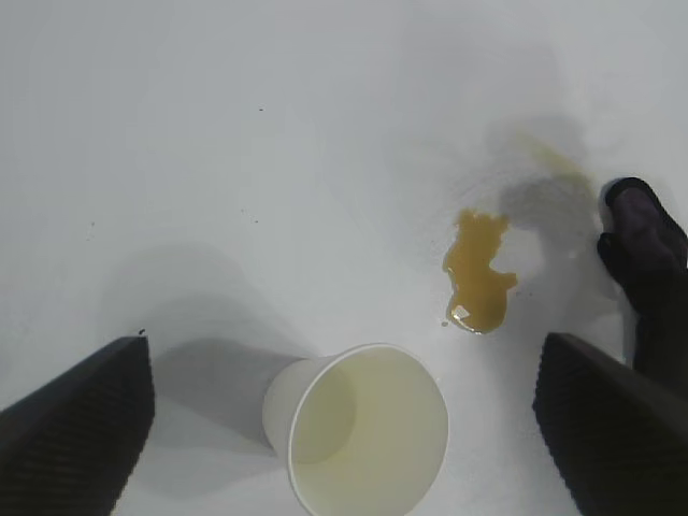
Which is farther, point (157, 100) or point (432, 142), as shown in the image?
point (432, 142)

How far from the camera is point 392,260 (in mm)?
338

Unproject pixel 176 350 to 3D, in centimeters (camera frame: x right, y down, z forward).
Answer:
(-8.8, 5.5, 28.2)

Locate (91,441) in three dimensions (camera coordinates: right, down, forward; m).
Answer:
(-0.045, 0.034, 0.097)

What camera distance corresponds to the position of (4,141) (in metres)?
0.264

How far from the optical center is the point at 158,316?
0.281 meters

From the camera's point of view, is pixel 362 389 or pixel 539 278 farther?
pixel 539 278

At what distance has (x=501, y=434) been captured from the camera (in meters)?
0.354

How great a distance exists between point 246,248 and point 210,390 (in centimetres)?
7.6

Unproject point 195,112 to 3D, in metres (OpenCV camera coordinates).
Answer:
(-0.084, -0.071, 0.302)

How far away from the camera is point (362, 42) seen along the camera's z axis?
1.144ft

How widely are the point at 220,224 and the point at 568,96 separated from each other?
0.895ft

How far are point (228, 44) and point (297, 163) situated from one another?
0.076m

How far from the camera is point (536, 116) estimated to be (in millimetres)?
397

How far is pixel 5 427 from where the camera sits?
82mm

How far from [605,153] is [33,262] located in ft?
1.251

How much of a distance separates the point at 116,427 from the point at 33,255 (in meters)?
0.191

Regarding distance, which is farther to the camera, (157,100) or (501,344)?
(501,344)

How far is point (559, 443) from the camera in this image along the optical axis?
11.5 centimetres

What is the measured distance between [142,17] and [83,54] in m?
0.037

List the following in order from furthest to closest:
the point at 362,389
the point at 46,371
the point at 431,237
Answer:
the point at 431,237 → the point at 362,389 → the point at 46,371

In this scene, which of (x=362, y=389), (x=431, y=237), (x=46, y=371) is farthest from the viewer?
(x=431, y=237)

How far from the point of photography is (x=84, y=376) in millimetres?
98
